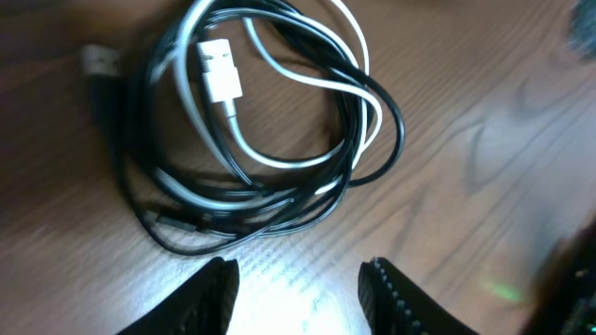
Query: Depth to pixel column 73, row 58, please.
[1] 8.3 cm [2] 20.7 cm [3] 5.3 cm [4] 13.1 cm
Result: 4
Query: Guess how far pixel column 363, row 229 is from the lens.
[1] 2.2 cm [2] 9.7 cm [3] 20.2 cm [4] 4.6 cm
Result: 3
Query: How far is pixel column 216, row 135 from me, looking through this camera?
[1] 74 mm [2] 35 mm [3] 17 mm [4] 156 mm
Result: 4
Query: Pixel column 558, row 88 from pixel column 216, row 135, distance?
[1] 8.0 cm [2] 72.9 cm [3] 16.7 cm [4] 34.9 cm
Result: 4
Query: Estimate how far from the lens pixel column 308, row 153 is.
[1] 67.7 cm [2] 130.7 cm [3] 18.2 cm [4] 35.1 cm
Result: 3
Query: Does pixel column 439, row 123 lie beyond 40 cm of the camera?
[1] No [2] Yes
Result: 1
